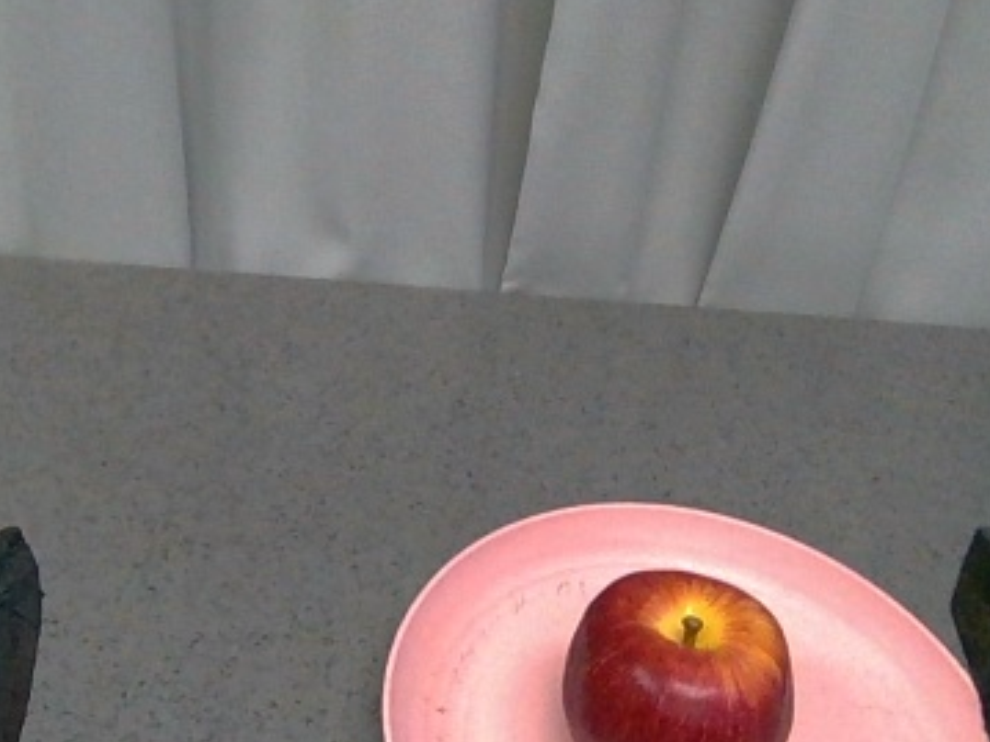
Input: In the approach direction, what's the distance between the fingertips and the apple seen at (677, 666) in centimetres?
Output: 18.1
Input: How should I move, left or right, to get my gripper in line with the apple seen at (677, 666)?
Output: right
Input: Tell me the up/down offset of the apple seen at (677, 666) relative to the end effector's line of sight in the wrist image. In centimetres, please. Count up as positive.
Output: -19.7
